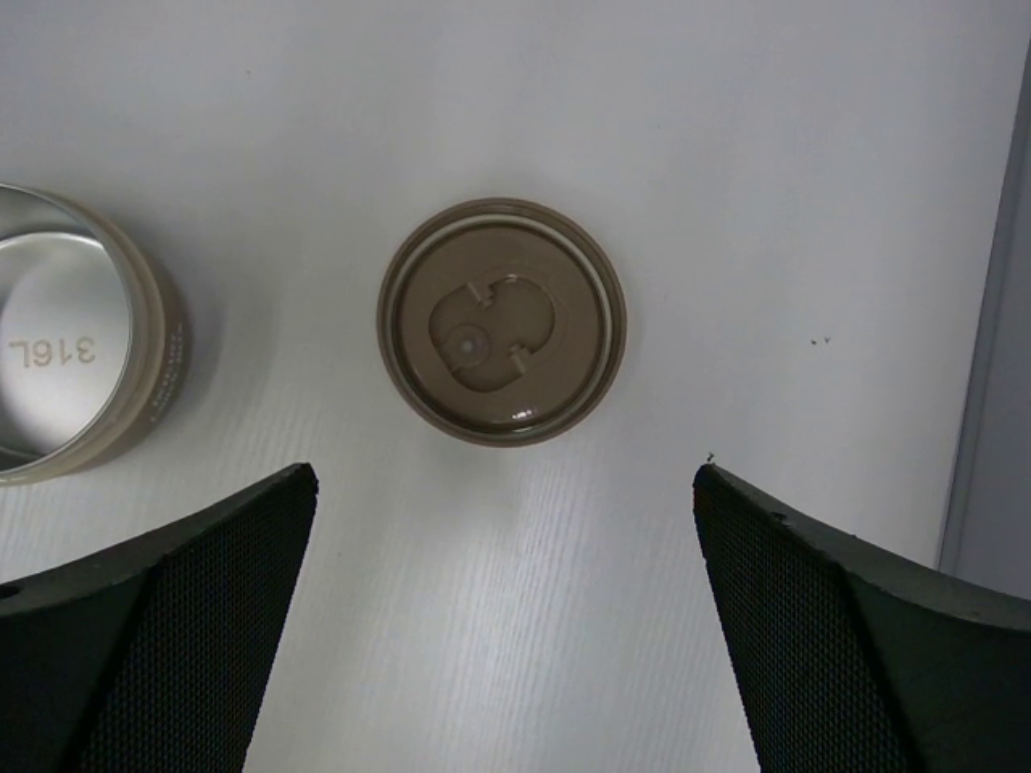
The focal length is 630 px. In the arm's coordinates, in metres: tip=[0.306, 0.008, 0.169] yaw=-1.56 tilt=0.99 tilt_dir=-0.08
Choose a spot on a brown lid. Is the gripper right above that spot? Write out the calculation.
Brown lid: at (503, 314)
Where the gripper would land: (456, 468)
Error right in the image ~ 0.020 m
Error up in the image ~ 0.073 m
Image right, in the arm's axes = (cos(yaw), sin(yaw)) = (cos(-1.56), sin(-1.56)) = (0.011, -1.000)
Image up, in the arm's axes = (-sin(yaw), cos(yaw)) = (1.000, 0.011)
Move = error right * image right + error up * image up = 0.020 * (0.011, -1.000) + 0.073 * (1.000, 0.011) = (0.073, -0.019) m
Target = tip + move = (0.306, 0.008) + (0.073, -0.019) = (0.379, -0.011) m
Distance to move = sqrt(0.073**2 + (-0.019)**2) = 0.075 m
Lined up (within 0.02 m)? 0.075 >= 0.02, so no
